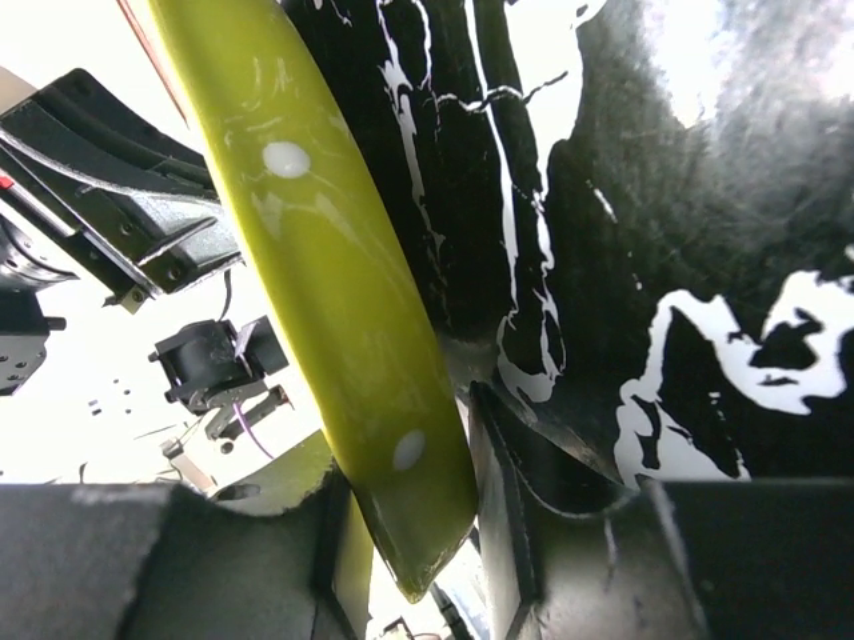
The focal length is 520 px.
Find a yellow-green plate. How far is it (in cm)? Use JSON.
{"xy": [291, 179], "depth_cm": 8.0}
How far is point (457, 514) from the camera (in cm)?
11.0
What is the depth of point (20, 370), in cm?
32.9
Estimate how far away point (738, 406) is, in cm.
6.5
